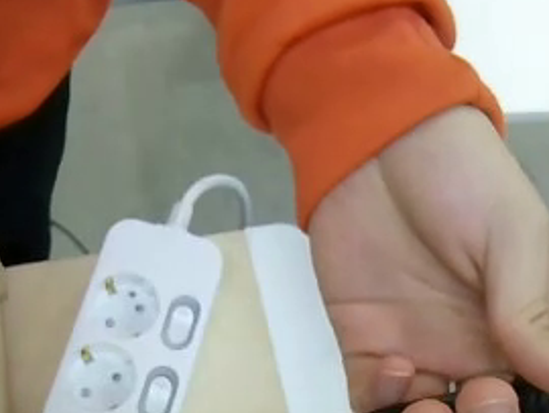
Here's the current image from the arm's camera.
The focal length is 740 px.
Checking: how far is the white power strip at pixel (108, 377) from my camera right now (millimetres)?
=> Somewhere near 374 millimetres.
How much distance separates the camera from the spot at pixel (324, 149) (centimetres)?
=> I'd estimate 25.5 centimetres.
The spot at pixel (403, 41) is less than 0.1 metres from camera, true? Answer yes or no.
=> no
